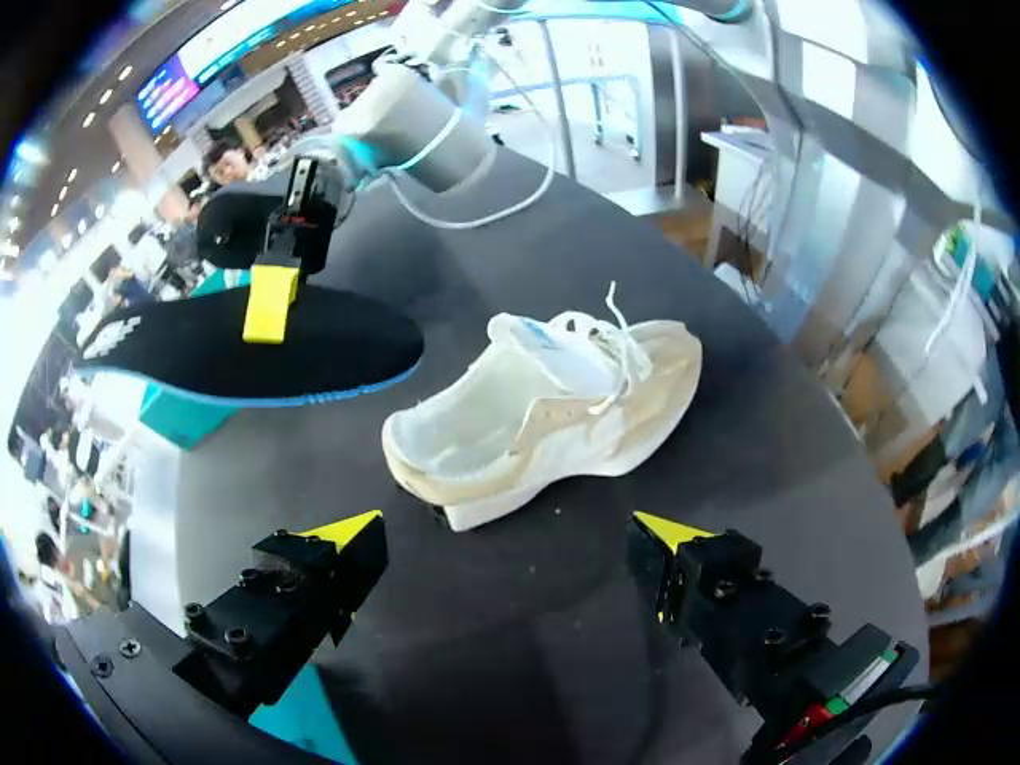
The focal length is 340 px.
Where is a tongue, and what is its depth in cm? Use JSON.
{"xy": [571, 362], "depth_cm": 19.9}
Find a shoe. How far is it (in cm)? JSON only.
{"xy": [576, 394], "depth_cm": 21.5}
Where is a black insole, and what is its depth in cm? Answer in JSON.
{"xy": [348, 343], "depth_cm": 15.1}
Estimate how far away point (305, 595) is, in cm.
5.3
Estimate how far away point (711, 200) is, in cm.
158.6
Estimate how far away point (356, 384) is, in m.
0.14
